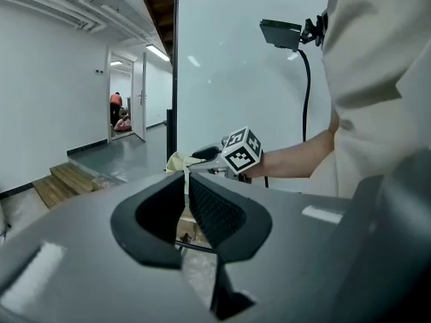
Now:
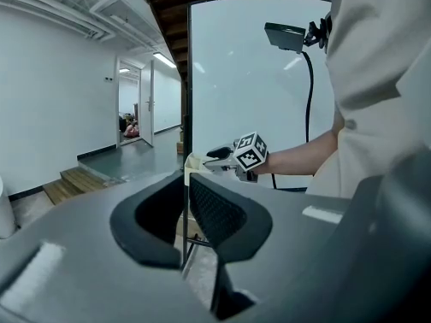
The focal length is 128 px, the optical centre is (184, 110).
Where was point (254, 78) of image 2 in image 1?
[248, 66]
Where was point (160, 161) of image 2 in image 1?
[152, 156]
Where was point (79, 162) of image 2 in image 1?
[69, 158]
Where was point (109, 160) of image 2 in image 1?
[99, 155]
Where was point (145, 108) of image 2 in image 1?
[137, 101]
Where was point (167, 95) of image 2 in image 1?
[160, 88]
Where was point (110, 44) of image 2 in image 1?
[101, 35]
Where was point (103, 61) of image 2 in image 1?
[93, 53]
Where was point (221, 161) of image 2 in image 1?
[208, 164]
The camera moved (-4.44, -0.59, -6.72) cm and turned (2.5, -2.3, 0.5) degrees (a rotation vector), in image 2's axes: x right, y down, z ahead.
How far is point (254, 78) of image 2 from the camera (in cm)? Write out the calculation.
Same point in image 1: (248, 66)
Lens distortion: too large to triangulate
Depth ≈ 46.2 cm
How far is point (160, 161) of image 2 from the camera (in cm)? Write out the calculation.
Same point in image 1: (152, 156)
Lens distortion: small
Corrected for the turn = (152, 156) rotated by (-2.5, 2.3, -0.5) degrees = (157, 162)
Disparity in x = 157 - 160 = -3 px, too small to triangulate
Depth ≈ 215.3 cm
